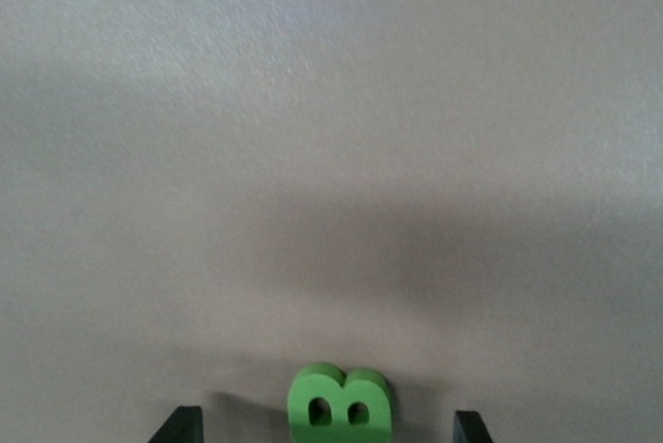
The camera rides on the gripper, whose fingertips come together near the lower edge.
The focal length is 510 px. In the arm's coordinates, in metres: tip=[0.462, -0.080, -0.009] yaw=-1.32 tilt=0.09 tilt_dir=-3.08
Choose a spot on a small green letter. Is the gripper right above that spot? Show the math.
Small green letter: at (336, 410)
Spot straight below the gripper: (327, 441)
Offset right in the picture ≈ 0.004 m
Offset up in the picture ≈ 0.015 m
Picture right, in the arm's axes = (cos(yaw), sin(yaw)) = (cos(-1.32), sin(-1.32)) = (0.248, -0.969)
Picture up, in the arm's axes = (-sin(yaw), cos(yaw)) = (0.969, 0.248)
Move = offset right × picture right + offset up × picture up = 0.004 × (0.248, -0.969) + 0.015 × (0.969, 0.248) = (0.016, 0.000) m
Target = tip + move = (0.462, -0.080) + (0.016, 0.000) = (0.478, -0.080) m
Distance to move = √(0.016² + 0.000²) = 0.016 m
Lined up (within 0.02 m)? 0.016 < 0.02, so yes
